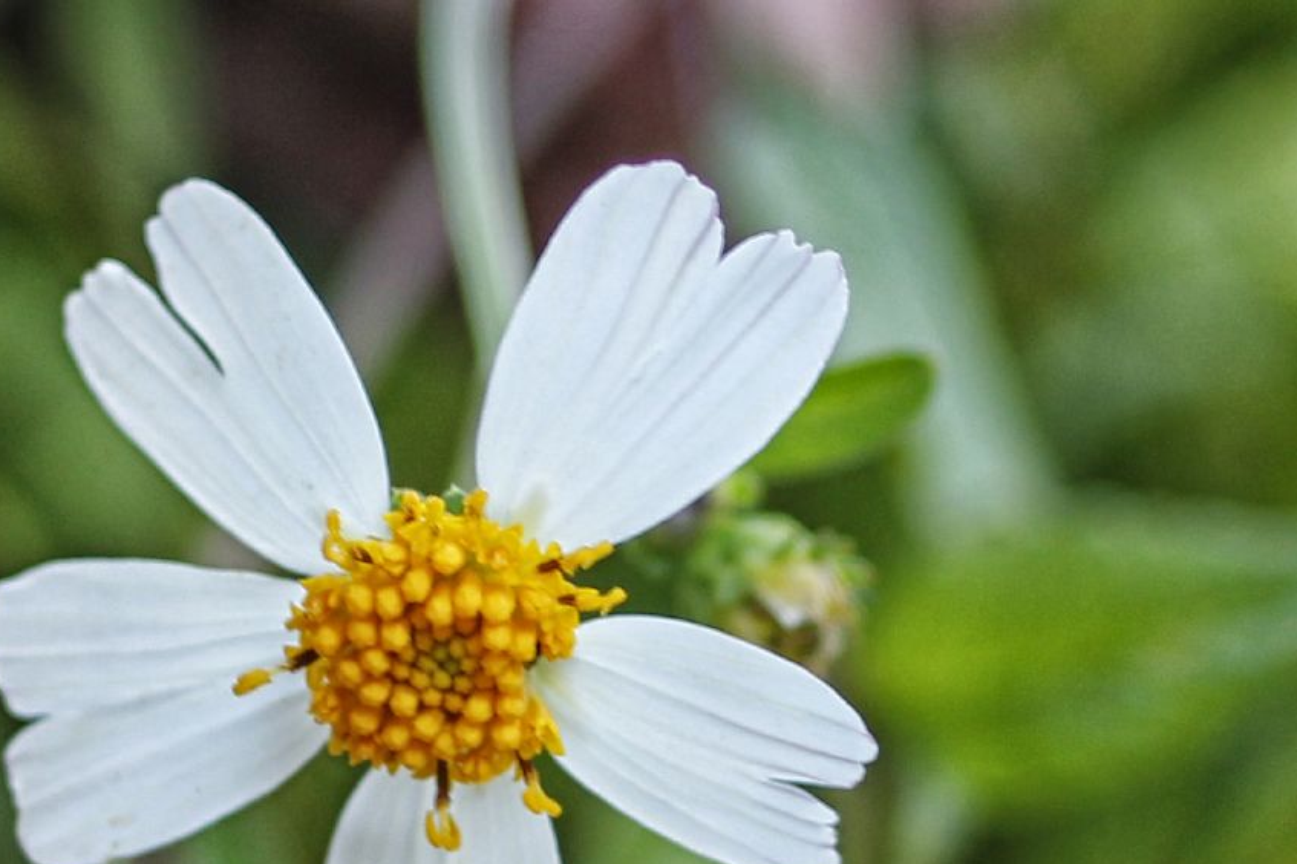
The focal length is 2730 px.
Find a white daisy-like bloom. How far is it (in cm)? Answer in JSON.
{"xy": [432, 612], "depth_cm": 9.1}
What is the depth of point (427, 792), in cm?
9.2
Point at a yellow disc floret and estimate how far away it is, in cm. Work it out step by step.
Position in the image: (441, 645)
Edge pixels: (431, 840), (481, 490)
Apparent size = √((481 - 431)² + (840 - 490)²) = 354 px
Real size ≈ 1.2 cm
Depth = focal length · real size / apparent size = 2730 · 1.2 / 354 = 9.3 cm
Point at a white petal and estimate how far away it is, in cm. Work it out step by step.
Position in the image: (235, 380)
Edge pixels: (150, 222), (322, 566)
Apparent size = √((322 - 150)² + (566 - 222)²) = 385 px
Real size ≈ 1.2 cm
Depth = focal length · real size / apparent size = 2730 · 1.2 / 385 = 8.5 cm
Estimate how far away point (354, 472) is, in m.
0.090
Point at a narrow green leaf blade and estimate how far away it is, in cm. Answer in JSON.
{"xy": [849, 417], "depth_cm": 9.5}
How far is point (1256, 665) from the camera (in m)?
0.118
